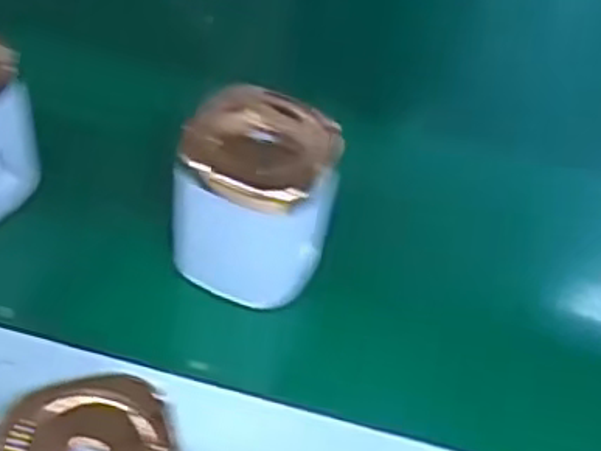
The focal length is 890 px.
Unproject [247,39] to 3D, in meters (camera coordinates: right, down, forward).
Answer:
(-0.040, -0.140, 0.672)

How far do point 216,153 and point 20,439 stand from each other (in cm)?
12.9

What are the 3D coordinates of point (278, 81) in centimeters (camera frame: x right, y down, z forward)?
(-1.8, -11.3, 70.4)

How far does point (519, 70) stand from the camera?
0.763 meters

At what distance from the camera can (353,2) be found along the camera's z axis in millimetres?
703

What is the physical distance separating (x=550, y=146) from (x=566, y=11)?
4.63 inches

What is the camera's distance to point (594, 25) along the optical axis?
0.737 m

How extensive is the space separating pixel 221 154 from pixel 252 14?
13.89 inches

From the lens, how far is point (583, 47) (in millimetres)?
749

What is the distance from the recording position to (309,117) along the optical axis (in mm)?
340

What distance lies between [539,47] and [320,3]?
0.194 m

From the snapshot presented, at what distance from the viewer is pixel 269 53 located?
2.247 ft

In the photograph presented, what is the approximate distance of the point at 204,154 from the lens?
0.332 metres

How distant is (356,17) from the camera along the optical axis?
0.713 m

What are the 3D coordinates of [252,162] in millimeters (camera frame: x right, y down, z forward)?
(-18, -24, 336)

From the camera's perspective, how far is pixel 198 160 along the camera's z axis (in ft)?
1.088
